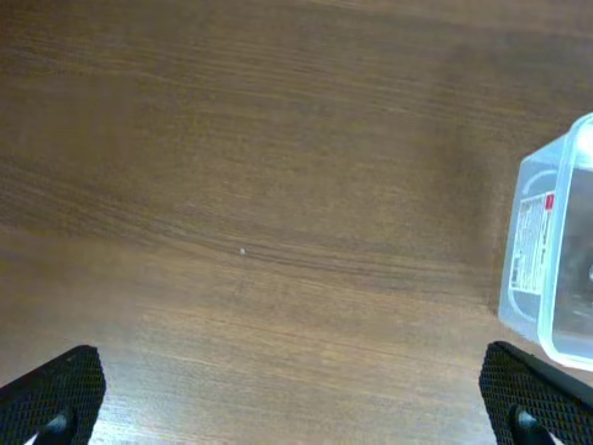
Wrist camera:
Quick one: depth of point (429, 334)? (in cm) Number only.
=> 38.3
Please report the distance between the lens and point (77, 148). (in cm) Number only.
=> 41.8
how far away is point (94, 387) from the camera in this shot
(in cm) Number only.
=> 9.2
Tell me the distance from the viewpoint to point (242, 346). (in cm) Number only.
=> 39.2
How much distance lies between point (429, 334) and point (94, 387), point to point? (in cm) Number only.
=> 34.6
